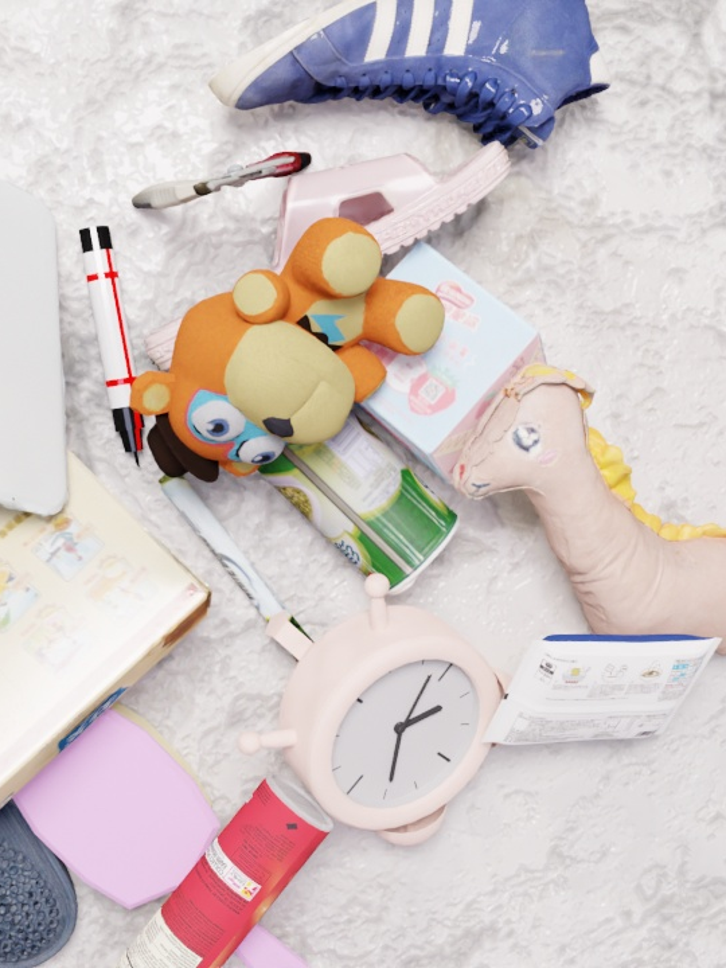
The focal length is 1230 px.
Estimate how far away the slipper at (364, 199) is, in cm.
72.3
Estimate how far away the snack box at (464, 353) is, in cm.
73.0
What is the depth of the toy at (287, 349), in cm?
66.1
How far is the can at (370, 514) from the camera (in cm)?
75.1
